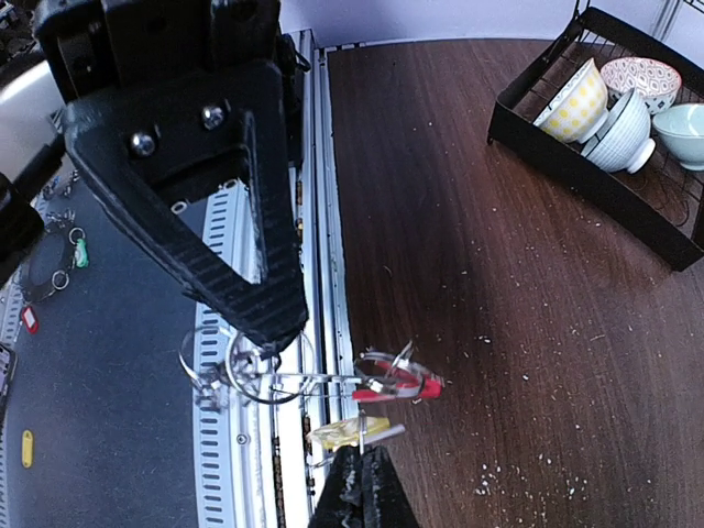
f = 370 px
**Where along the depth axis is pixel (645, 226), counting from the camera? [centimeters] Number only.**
30.6

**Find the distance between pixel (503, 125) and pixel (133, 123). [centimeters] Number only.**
37.5

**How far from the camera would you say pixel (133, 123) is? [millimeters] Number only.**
81

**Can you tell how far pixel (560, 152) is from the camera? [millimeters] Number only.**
331

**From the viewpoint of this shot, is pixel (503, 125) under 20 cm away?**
No.

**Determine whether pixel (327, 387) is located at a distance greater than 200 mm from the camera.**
Yes.

